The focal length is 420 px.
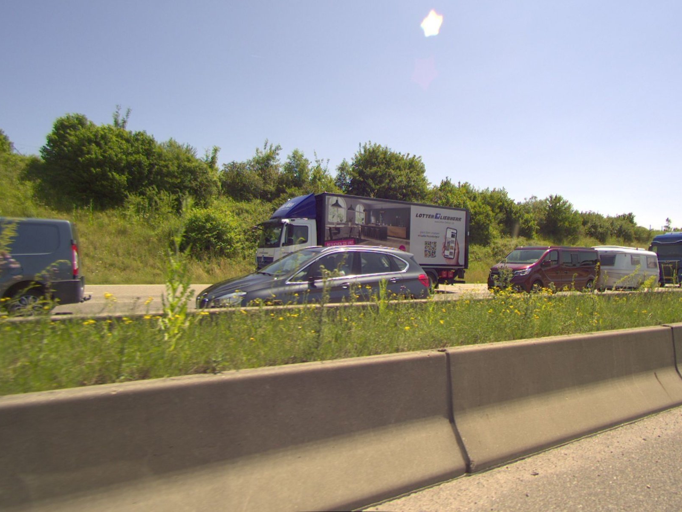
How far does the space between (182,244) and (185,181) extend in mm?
6024

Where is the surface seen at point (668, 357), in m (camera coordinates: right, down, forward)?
(3.84, 1.14, 4.83)

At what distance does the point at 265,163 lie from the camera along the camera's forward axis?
3451 centimetres

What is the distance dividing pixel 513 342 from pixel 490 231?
39507 millimetres

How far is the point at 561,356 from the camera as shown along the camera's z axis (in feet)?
12.5

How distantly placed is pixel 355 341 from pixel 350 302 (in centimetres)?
131

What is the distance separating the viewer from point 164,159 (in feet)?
93.8

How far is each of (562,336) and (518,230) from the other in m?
44.5

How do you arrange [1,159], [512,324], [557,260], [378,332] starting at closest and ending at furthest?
1. [378,332]
2. [512,324]
3. [557,260]
4. [1,159]

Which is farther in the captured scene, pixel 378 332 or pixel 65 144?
pixel 65 144

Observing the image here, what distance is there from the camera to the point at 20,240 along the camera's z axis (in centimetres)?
787

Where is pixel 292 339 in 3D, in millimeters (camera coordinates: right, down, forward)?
(-368, 608, 3198)

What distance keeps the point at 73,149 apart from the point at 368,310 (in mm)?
27984

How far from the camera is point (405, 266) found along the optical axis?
8.48 meters

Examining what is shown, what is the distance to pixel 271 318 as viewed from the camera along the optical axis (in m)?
3.59

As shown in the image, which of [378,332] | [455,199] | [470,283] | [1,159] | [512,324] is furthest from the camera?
[455,199]

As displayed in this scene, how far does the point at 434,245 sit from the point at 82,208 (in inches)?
820

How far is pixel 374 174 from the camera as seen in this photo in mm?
36472

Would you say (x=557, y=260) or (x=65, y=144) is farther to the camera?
(x=65, y=144)

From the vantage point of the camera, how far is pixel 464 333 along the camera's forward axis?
11.7 feet

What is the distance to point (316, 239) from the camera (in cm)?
1523

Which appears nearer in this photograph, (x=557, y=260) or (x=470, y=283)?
(x=470, y=283)

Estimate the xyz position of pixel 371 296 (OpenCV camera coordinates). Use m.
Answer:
(0.33, 0.41, 4.41)
